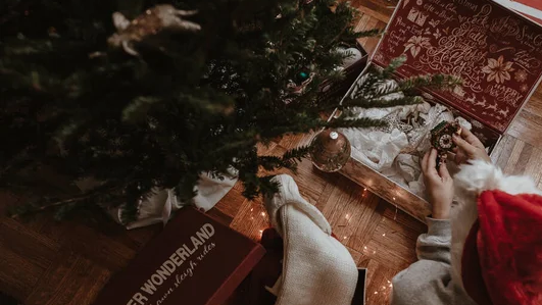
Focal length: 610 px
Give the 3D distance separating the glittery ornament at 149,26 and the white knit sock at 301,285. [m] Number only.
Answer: 0.69
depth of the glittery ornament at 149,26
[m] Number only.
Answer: 0.80
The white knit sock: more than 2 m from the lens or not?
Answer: No
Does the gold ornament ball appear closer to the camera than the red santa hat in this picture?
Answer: No
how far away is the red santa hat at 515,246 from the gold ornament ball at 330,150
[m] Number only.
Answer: 0.49
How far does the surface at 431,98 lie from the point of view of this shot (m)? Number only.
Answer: 1.59
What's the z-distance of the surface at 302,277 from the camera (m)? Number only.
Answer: 1.30
